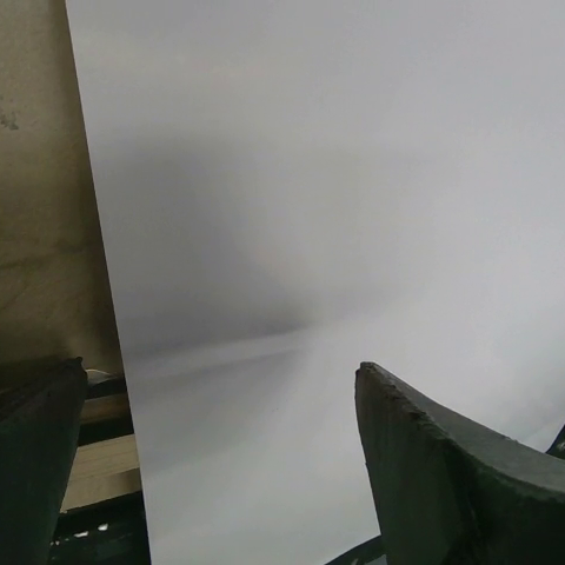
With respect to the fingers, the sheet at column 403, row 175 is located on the right.
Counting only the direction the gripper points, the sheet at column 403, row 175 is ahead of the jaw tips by 0.061 meters.
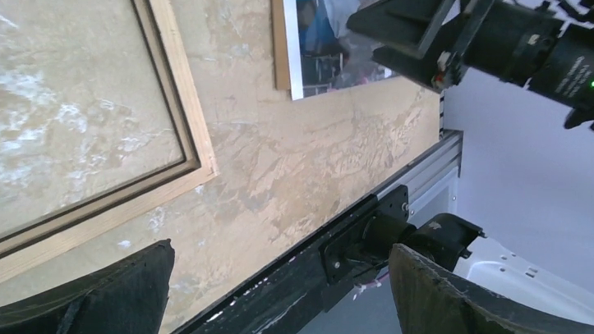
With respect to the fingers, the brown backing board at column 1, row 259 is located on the left.
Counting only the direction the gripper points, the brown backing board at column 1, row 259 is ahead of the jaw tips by 0.033 meters.
